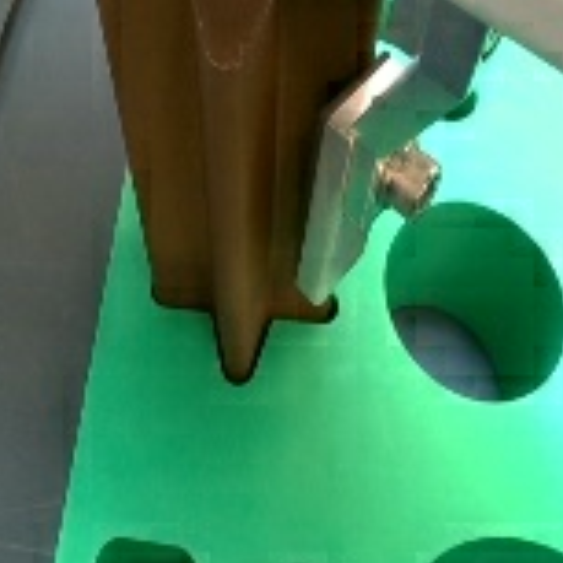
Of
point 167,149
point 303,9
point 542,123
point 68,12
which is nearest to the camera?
point 303,9

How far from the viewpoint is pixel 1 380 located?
0.22 metres

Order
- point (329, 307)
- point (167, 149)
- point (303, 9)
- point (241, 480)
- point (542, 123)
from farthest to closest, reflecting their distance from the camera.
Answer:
point (542, 123)
point (329, 307)
point (241, 480)
point (167, 149)
point (303, 9)

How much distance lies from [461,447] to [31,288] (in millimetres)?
172

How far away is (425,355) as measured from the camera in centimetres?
22.7

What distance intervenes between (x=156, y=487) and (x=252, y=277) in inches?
2.01

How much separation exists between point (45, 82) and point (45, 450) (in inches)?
5.88

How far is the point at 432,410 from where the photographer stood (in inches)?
6.62

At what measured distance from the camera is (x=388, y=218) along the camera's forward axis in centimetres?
19.5

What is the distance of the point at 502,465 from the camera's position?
16.3cm

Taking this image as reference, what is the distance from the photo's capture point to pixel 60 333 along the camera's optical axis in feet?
0.74

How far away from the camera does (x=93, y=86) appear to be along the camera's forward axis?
0.925 feet

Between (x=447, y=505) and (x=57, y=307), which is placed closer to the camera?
(x=447, y=505)

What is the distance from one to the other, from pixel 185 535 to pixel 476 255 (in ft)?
0.41

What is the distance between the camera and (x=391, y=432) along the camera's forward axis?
0.539 ft

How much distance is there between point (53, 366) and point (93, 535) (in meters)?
0.09

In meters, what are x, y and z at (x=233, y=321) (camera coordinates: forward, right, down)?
(0.147, -0.012, 0.008)

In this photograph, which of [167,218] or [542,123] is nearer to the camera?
[167,218]

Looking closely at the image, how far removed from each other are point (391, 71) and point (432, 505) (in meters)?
0.09

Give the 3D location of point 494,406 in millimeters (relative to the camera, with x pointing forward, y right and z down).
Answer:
(170, 59, 26)

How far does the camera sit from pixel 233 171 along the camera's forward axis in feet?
0.38

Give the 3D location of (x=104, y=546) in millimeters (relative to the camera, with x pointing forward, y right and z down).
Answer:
(145, -46, 52)
